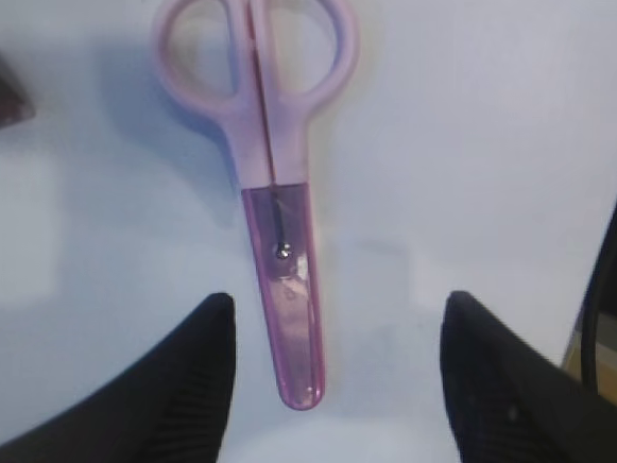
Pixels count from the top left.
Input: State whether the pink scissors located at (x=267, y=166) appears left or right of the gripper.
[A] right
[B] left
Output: [B]
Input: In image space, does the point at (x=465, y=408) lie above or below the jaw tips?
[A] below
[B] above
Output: [A]
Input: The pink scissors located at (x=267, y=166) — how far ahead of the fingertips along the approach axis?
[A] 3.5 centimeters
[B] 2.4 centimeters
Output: [A]
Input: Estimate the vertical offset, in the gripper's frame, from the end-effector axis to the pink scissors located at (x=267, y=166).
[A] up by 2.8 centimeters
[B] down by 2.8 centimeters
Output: [A]
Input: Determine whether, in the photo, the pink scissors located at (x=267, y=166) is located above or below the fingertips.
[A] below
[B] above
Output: [B]
